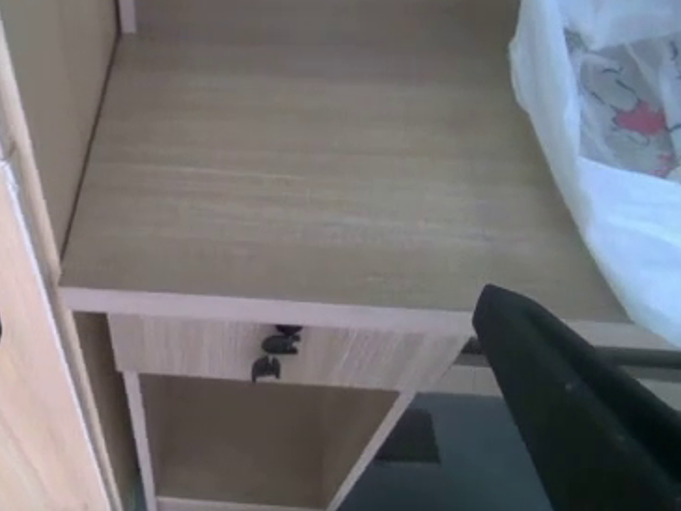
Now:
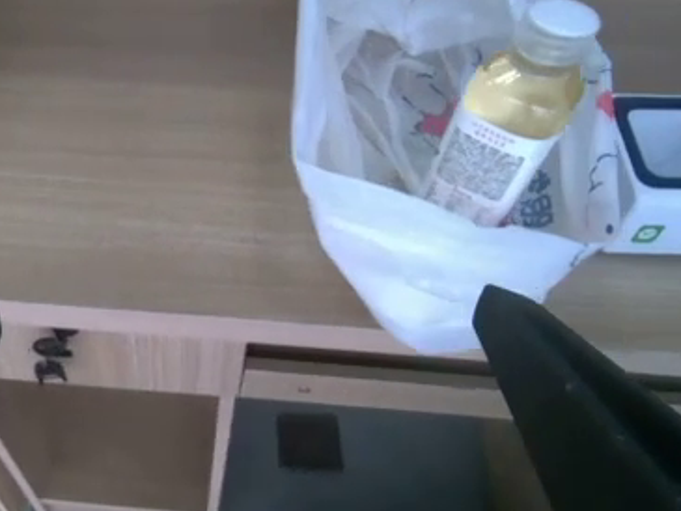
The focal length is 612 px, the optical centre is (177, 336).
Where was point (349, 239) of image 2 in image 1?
[627, 235]
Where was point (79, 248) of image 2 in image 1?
[312, 246]
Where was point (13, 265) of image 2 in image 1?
[252, 263]
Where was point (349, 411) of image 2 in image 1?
[442, 406]
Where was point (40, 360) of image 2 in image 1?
[260, 358]
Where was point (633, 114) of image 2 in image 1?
out of view
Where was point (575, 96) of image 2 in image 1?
out of view
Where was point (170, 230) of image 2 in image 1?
[397, 227]
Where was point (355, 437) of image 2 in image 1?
[450, 432]
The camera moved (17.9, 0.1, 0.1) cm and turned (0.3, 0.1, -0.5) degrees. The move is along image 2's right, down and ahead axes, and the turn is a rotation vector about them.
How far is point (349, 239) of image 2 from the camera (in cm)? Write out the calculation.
Match in image 1: (627, 235)
Lens distortion: small
With the camera's turn undone = (627, 235) rotated by (-0.3, -0.1, 0.5) degrees = (626, 242)
Parallax in x = 626 - 349 = 277 px
Pixels from centre = 626 - 177 = 449 px
Depth = (focal length * move right - pixels from centre * move ahead) / parallax = (612 * 17.9 - 449 * 0.1) / 277 = (10954.8 - 44.9) / 277 = 10909.9 / 277 = 39.4 cm
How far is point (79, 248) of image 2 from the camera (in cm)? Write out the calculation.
Match in image 1: (312, 246)
Lens distortion: small
With the camera's turn undone = (312, 246) rotated by (-0.3, -0.1, 0.5) degrees = (312, 250)
Parallax in x = 312 - 79 = 233 px
Pixels from centre = 312 - 177 = 135 px
Depth = (focal length * move right - pixels from centre * move ahead) / parallax = (612 * 17.9 - 135 * 0.1) / 233 = (10954.8 - 13.5) / 233 = 10941.3 / 233 = 47.0 cm
